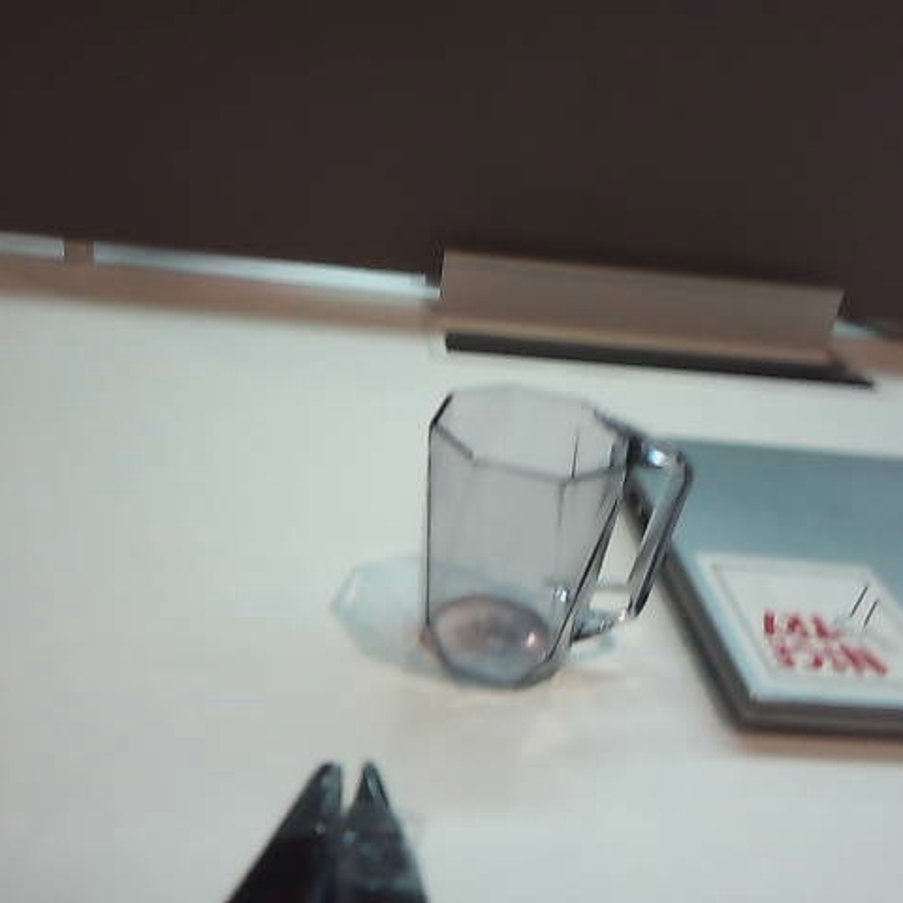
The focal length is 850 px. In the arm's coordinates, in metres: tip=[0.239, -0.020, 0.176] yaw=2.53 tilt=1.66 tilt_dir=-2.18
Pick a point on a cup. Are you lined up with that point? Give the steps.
Cup: at (522, 569)
Going straight down, the gripper lands: below the image
Gap right in the image ~ 0.052 m
Gap up in the image ~ 0.204 m
Image right, in the arm's axes = (cos(yaw), sin(yaw)) = (cos(2.53), sin(2.53)) = (-0.819, 0.574)
Image up, in the arm's axes = (-sin(yaw), cos(yaw)) = (-0.574, -0.819)
Move = gap right * image right + gap up * image up = 0.052 * (-0.819, 0.574) + 0.204 * (-0.574, -0.819) = (-0.160, -0.137) m
Target = tip + move = (0.239, -0.020) + (-0.160, -0.137) = (0.079, -0.157) m
Length of the move = sqrt((-0.160)**2 + (-0.137)**2) = 0.211 m
Lined up (within 0.02 m)? 0.211 >= 0.02, so no
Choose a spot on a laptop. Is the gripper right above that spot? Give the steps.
Laptop: at (843, 587)
Going straight down, the gripper lands: below the image
Gap right in the image ~ 0.221 m
Gap up in the image ~ 0.279 m
Image right, in the arm's axes = (cos(yaw), sin(yaw)) = (cos(2.53), sin(2.53)) = (-0.819, 0.574)
Image up, in the arm's axes = (-sin(yaw), cos(yaw)) = (-0.574, -0.819)
Move = gap right * image right + gap up * image up = 0.221 * (-0.819, 0.574) + 0.279 * (-0.574, -0.819) = (-0.341, -0.102) m
Target = tip + move = (0.239, -0.020) + (-0.341, -0.102) = (-0.102, -0.122) m
Length of the move = sqrt((-0.341)**2 + (-0.102)**2) = 0.356 m
Lined up (within 0.02 m)? 0.356 >= 0.02, so no
